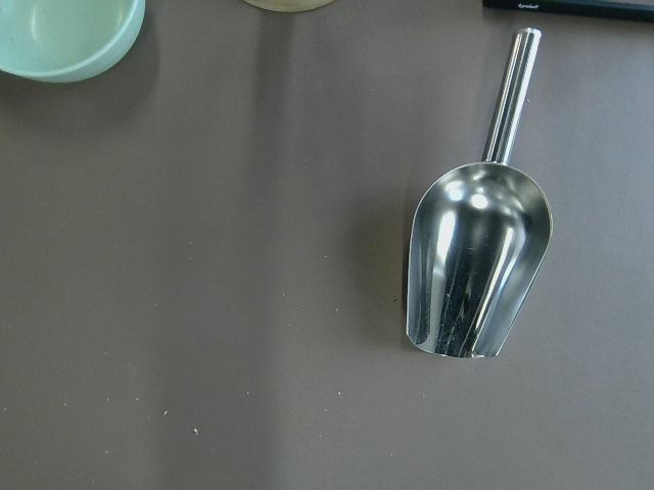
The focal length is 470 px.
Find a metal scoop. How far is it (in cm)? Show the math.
Position in the image: (482, 219)
Endpoints: (445, 174), (551, 221)
Size in the image = sqrt((551 - 445)^2 + (221 - 174)^2) = 116 px
Real size: about 8.0 cm
Depth = focal length * real size / size in the image = 470 * 8.0 / 116 = 32.4 cm
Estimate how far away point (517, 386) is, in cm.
36.5
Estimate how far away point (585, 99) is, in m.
0.38
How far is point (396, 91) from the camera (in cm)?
37.5
